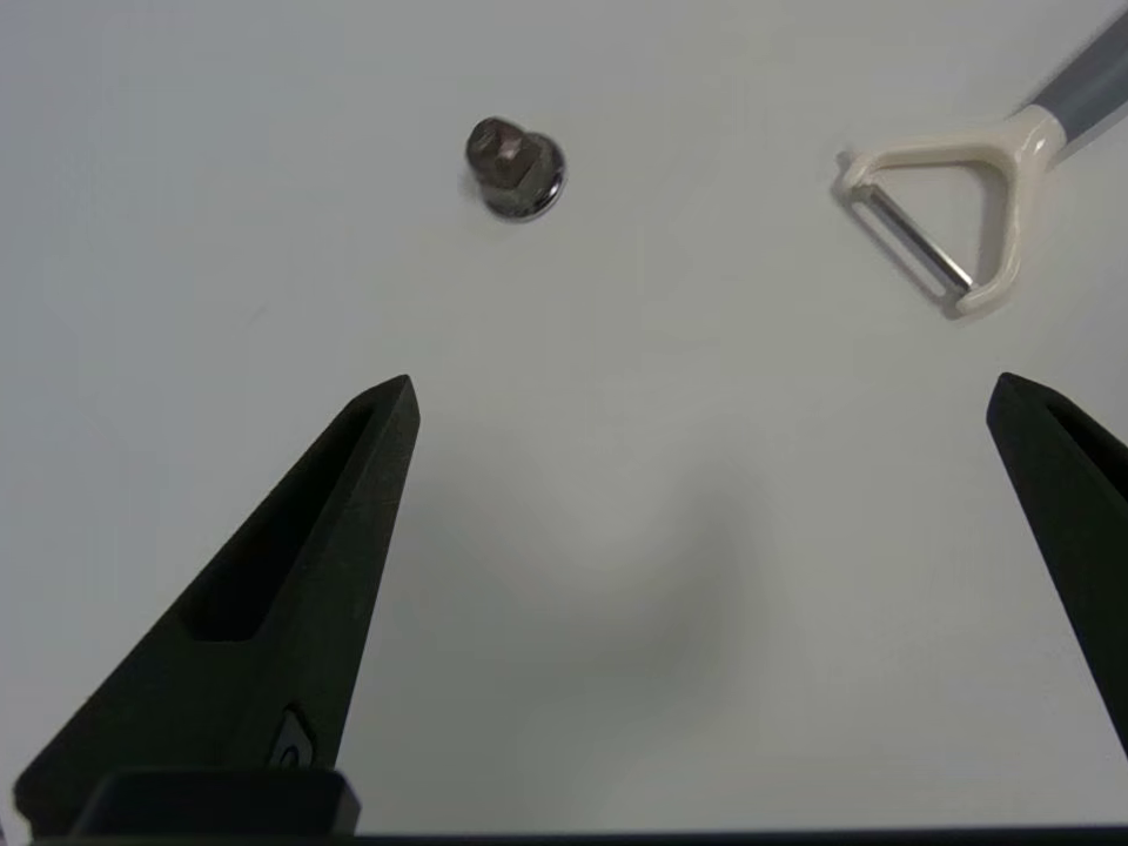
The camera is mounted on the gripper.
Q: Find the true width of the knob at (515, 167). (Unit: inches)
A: 1.5 inches
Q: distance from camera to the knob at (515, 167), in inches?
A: 10.7 inches
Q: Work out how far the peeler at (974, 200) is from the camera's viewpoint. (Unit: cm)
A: 24.8 centimetres
